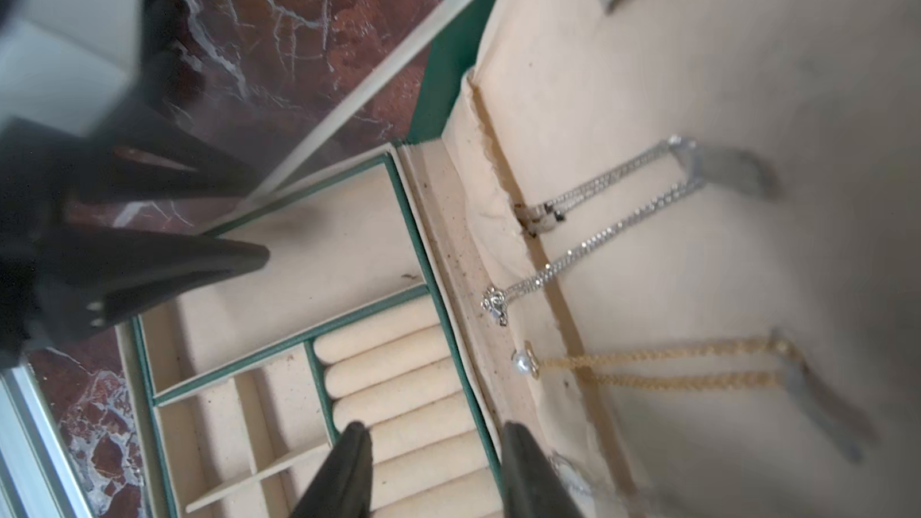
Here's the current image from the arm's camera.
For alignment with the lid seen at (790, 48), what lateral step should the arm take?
5.6 centimetres right
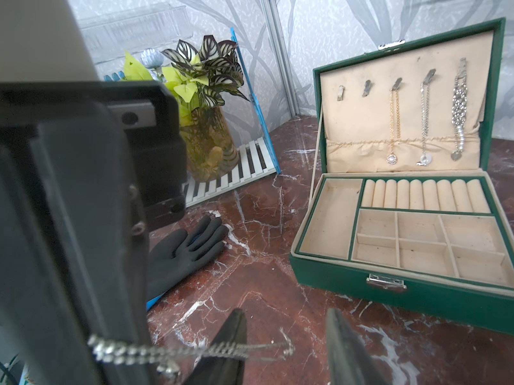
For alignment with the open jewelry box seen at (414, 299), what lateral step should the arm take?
13.7 centimetres right
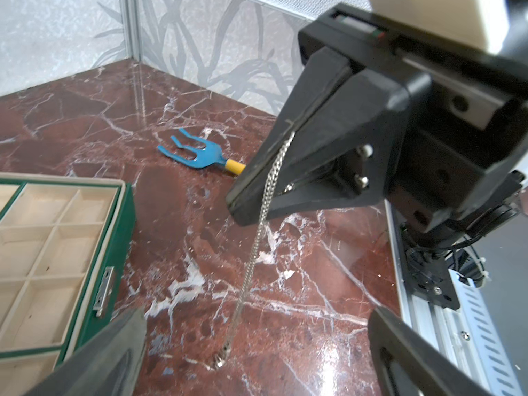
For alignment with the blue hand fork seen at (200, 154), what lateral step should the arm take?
9.4 centimetres left
